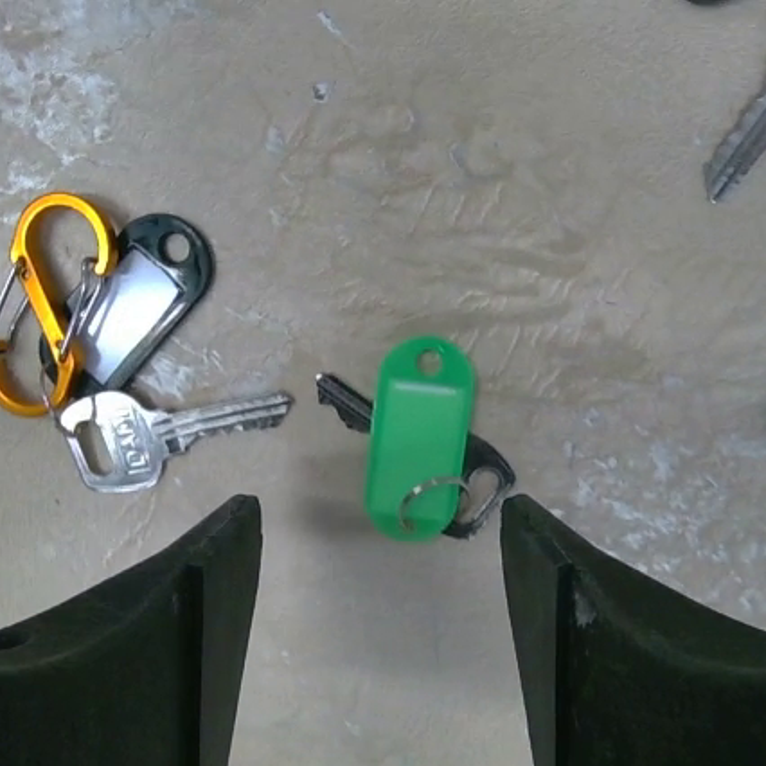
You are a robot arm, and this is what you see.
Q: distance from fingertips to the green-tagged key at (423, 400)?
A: Roughly 2.8 centimeters
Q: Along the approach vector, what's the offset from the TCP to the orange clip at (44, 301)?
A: Roughly 3.8 centimeters
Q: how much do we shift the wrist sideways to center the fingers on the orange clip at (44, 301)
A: Left by 7.4 centimeters
